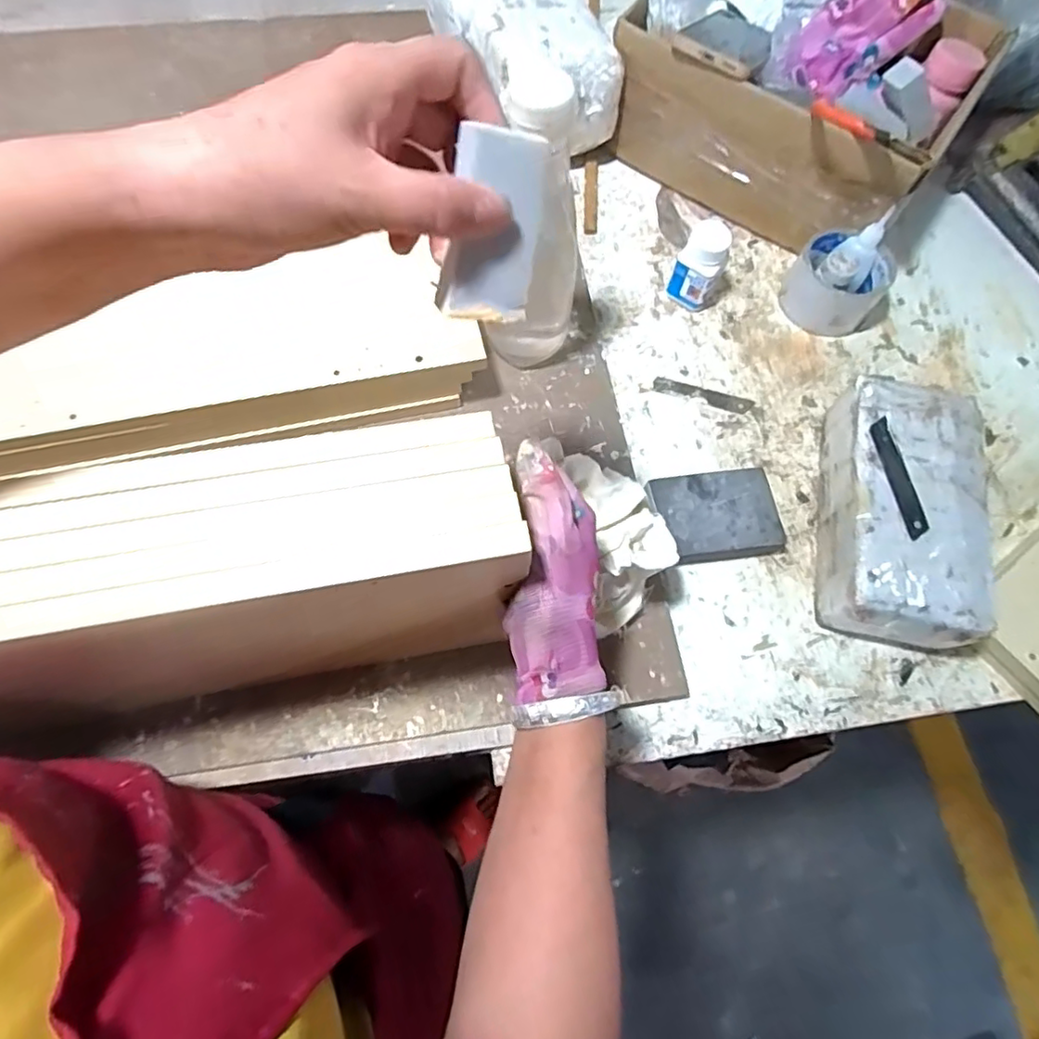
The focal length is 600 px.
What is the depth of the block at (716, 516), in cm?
49.8
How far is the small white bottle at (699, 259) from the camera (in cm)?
56.6
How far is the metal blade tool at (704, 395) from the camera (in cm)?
56.0
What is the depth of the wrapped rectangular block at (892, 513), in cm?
48.3
